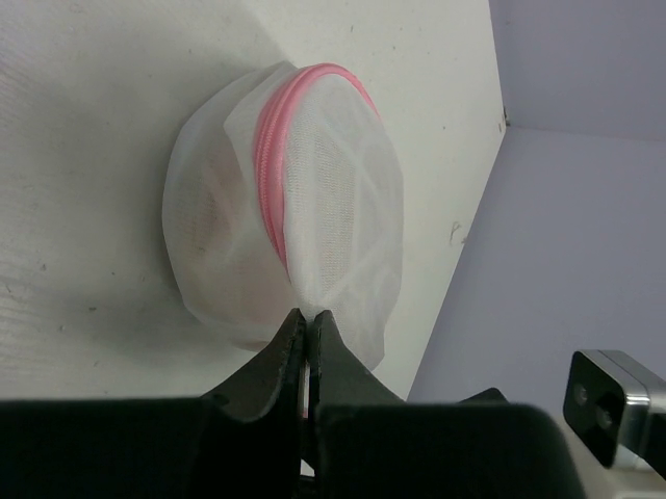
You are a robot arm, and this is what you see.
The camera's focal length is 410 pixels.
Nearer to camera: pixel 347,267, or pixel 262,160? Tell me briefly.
Pixel 262,160 is closer.
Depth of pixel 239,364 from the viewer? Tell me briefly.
Its depth is about 30.8 centimetres.
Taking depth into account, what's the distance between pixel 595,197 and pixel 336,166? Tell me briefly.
They're about 72.8 centimetres apart.
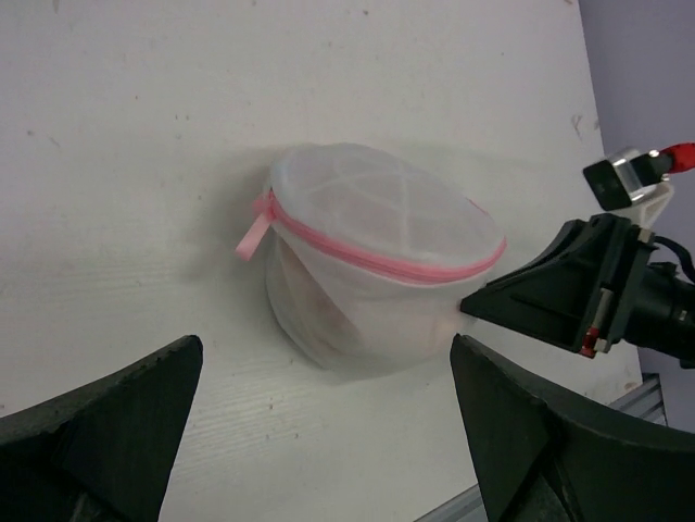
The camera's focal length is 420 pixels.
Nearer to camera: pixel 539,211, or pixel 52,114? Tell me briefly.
Pixel 52,114 is closer.
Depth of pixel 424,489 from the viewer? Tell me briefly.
Its depth is about 39.2 centimetres.
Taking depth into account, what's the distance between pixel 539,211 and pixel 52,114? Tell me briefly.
They're about 54.6 centimetres apart.
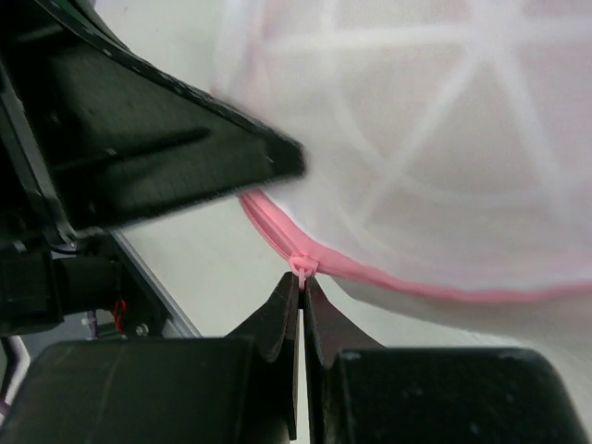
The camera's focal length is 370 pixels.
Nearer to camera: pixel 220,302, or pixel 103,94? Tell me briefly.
Pixel 103,94 is closer.
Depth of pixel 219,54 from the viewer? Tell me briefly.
Its depth is about 32.4 centimetres.
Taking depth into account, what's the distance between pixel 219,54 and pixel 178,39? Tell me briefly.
They're about 7.3 centimetres apart.
